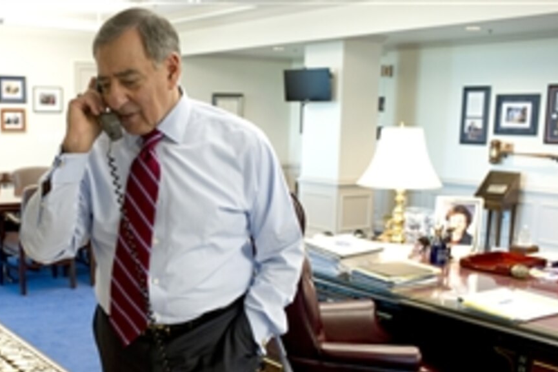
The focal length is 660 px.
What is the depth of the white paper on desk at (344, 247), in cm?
305.1
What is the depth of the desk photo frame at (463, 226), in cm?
327.9
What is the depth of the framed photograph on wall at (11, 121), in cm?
864.8
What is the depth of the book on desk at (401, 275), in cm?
269.1
